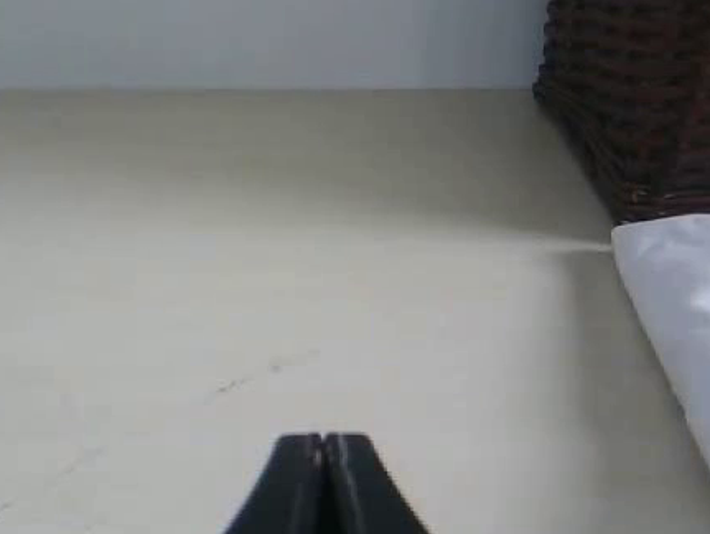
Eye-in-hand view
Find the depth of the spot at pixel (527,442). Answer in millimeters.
Approximately 356 millimetres.
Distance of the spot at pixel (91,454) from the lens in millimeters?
Approximately 340 millimetres.
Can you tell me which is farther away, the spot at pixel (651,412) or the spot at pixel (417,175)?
The spot at pixel (417,175).
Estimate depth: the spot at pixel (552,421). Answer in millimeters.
Approximately 368 millimetres.
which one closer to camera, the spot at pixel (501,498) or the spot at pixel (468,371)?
The spot at pixel (501,498).
